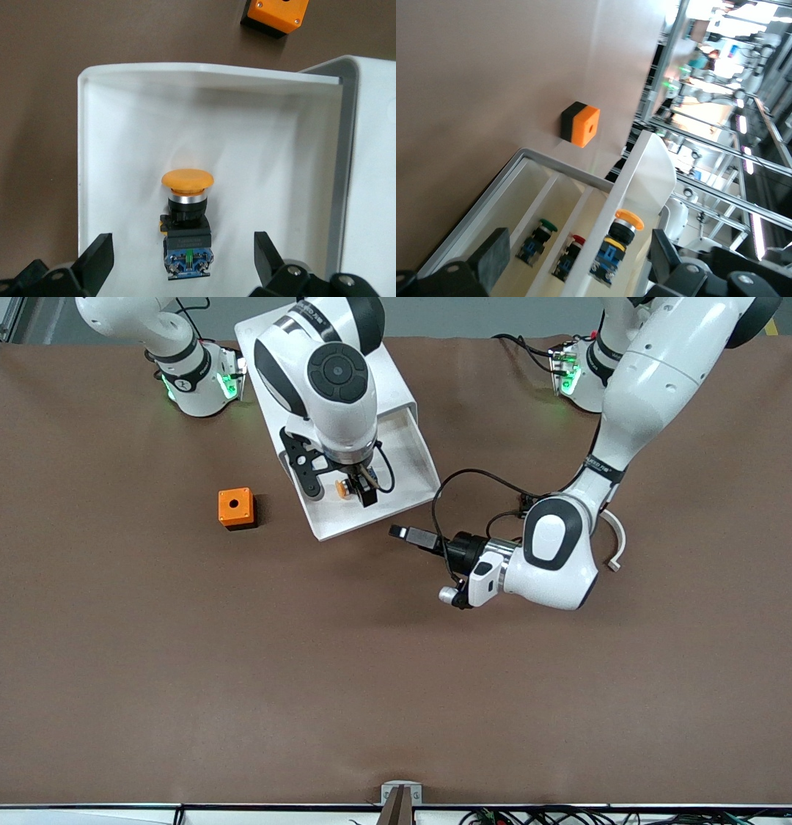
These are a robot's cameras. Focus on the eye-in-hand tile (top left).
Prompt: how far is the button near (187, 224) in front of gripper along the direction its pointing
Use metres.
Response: 0.014 metres.

